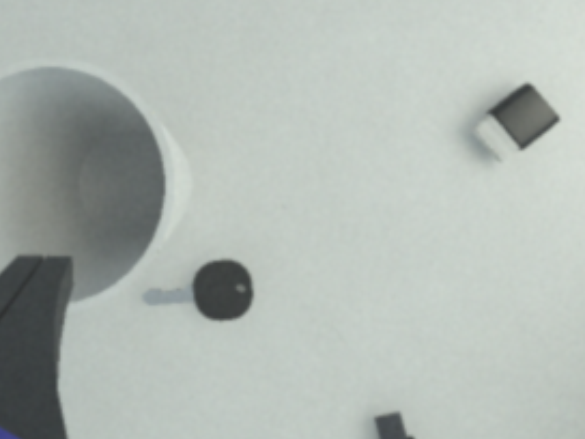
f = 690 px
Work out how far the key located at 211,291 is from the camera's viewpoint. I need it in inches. 12.7
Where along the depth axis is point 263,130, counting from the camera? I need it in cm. 32.1
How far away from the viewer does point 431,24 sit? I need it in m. 0.318
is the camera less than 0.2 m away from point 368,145 No.
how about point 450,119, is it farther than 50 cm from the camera No.
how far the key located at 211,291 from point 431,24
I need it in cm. 15.9
